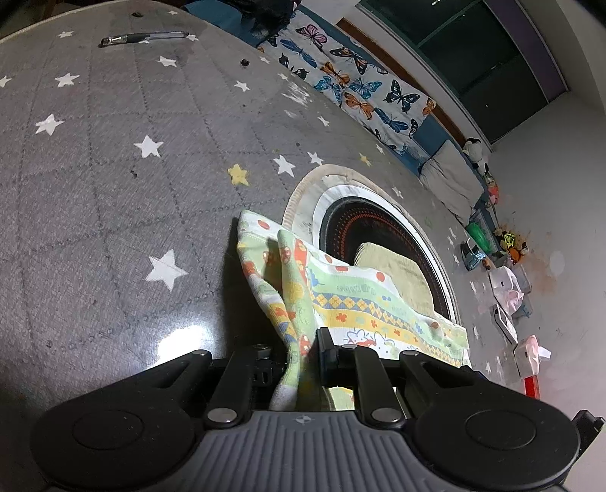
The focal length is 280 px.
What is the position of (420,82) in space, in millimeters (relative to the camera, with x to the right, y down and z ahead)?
(1010, -1620, 1938)

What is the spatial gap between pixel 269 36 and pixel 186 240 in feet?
5.623

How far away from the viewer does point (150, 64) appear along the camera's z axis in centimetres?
20.9

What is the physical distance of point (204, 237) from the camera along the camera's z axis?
0.564ft

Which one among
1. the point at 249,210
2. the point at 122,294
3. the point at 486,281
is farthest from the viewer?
the point at 486,281

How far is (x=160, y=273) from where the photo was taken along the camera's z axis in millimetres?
143

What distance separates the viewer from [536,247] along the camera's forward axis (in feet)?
5.556

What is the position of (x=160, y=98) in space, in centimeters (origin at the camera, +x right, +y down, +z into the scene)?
(-13.2, -15.4, 19.9)

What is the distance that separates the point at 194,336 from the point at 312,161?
23.4cm

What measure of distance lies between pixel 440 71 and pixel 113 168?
2.977m

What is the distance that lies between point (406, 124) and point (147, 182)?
6.306 feet

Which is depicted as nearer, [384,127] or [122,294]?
[122,294]

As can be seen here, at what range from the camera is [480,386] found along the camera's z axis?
65mm

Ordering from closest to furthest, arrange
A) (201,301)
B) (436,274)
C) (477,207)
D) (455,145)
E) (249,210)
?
(201,301), (249,210), (436,274), (455,145), (477,207)

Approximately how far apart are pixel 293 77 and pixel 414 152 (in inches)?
69.67

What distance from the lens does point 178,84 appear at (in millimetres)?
222

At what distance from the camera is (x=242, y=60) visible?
32.5 centimetres

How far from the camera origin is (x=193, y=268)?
0.517ft

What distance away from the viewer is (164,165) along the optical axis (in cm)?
17.4

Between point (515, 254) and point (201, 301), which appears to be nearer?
point (201, 301)

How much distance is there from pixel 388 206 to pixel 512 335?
1.630ft

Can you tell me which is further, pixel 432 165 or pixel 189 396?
pixel 432 165

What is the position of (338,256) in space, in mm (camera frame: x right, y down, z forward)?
(30, -9, 254)
